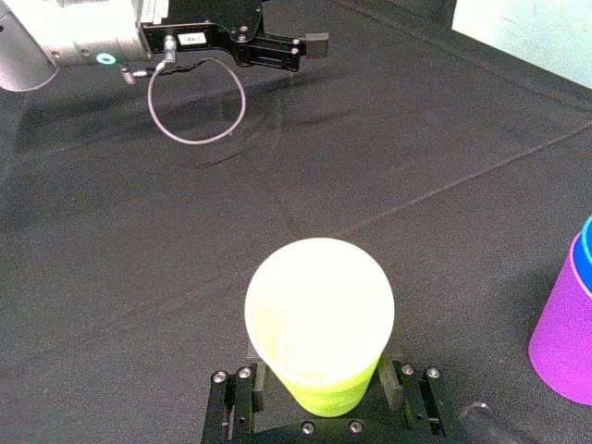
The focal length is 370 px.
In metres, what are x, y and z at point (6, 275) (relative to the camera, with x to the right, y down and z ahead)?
(-0.235, 0.038, 0.290)

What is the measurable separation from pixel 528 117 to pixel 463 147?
8.3 cm

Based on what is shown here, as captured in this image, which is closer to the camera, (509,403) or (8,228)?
(509,403)

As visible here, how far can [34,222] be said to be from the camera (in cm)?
32.9

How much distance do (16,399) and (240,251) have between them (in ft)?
0.541

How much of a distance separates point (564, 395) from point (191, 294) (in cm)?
22.8

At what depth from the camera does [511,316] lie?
22.1 cm

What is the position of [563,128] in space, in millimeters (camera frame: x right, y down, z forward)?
(247, -93, 338)

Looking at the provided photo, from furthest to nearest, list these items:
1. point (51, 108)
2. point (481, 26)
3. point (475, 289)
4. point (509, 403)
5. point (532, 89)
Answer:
point (481, 26) > point (51, 108) > point (532, 89) > point (475, 289) > point (509, 403)

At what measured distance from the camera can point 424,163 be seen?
327 millimetres

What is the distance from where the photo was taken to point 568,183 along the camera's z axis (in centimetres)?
29.0

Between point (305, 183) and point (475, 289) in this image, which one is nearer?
point (475, 289)

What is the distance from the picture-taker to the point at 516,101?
14.82 inches

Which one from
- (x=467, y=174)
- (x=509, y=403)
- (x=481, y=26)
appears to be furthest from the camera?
(x=481, y=26)

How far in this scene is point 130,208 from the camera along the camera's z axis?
0.328 meters

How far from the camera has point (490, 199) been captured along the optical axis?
288 millimetres

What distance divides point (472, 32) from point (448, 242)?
2.515 feet

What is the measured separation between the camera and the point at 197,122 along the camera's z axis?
0.415 metres

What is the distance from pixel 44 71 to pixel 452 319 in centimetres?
37.8

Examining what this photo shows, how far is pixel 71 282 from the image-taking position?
27.7 centimetres

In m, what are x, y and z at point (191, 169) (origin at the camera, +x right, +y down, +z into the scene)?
(-0.105, -0.057, 0.357)

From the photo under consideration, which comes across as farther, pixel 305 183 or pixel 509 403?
pixel 305 183

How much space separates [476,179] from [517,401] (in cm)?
17.8
